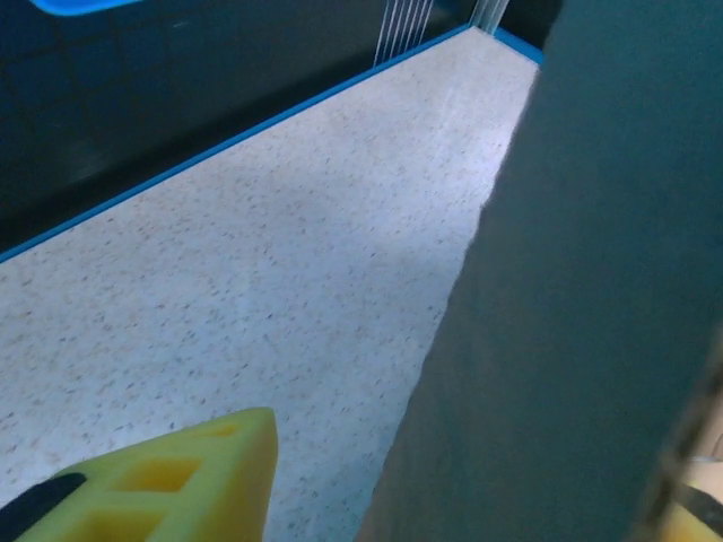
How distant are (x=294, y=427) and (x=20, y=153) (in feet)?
0.884

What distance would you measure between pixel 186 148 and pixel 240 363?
0.750ft

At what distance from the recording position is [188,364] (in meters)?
0.308

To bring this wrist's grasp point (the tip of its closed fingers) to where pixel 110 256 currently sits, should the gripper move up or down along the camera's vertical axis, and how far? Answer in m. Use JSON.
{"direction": "up", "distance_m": 0.045}

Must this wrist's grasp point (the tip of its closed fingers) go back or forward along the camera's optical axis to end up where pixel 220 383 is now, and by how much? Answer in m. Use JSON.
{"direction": "forward", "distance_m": 0.212}

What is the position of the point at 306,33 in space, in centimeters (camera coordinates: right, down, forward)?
(-5.7, -24.7, 45.4)

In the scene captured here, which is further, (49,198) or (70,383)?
(49,198)

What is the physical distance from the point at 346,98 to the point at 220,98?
16.2 centimetres

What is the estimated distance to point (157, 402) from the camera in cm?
28.9

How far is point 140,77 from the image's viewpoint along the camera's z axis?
0.340 metres

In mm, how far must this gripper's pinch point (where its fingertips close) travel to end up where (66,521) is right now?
54

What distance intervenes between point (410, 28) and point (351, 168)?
291 millimetres

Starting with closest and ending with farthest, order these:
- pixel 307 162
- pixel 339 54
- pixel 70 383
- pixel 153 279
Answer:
pixel 70 383 < pixel 153 279 < pixel 307 162 < pixel 339 54

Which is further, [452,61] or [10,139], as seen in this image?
[452,61]

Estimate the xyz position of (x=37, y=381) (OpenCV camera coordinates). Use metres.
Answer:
(-0.210, 0.072, 0.282)

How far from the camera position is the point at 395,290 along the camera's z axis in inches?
14.99

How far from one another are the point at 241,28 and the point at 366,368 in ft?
1.030

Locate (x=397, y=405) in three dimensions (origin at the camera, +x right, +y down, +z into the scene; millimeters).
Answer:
(26, 99, 322)

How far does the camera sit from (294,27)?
0.437 m

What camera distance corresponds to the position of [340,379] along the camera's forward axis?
325 mm

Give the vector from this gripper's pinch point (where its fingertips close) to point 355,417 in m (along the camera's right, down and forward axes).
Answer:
(-0.006, 0.070, 0.218)

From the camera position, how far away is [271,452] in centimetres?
9.5

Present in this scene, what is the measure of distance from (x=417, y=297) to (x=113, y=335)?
0.236 m

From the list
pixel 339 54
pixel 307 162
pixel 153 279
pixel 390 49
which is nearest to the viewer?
pixel 153 279

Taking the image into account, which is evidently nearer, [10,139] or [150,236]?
[10,139]

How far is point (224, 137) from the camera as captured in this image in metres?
0.452

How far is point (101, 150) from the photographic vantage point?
352 mm
